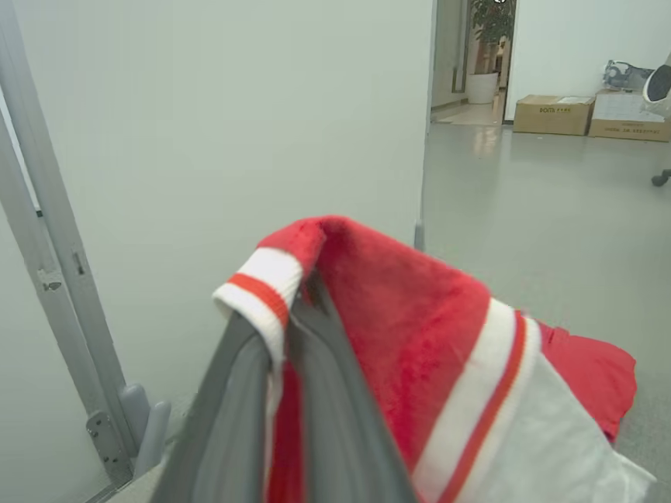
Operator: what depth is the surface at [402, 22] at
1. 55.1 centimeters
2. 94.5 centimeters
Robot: 2
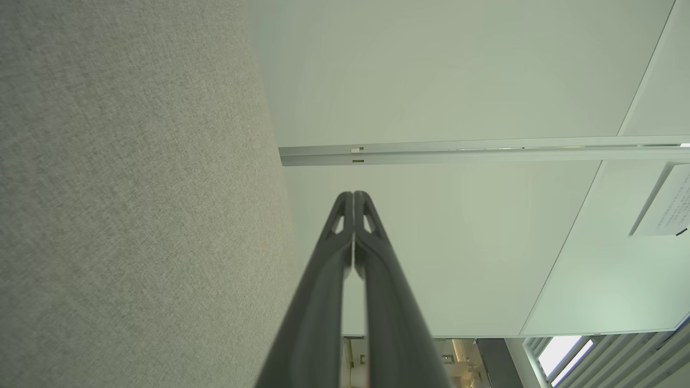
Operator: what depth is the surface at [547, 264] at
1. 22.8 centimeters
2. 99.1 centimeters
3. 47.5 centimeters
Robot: 2
